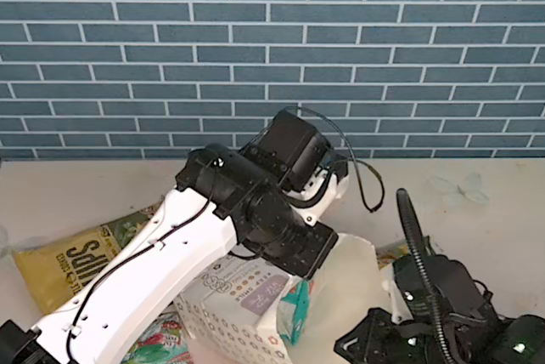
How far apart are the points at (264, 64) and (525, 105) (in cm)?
50.1
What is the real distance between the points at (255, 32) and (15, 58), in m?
0.423
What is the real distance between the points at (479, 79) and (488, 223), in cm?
26.4
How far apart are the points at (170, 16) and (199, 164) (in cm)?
55.0
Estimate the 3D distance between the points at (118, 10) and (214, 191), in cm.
60.5
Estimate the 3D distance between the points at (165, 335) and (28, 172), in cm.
50.8
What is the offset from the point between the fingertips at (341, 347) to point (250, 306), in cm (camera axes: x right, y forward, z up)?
-11.4, 3.3, 4.6
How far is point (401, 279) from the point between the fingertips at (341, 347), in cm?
19.5
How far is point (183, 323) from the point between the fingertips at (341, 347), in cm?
29.6
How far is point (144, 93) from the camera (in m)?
1.150
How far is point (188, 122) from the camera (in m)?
1.201
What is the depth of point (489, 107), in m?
1.178
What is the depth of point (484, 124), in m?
1.205
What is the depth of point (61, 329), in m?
0.486
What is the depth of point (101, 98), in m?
1.160
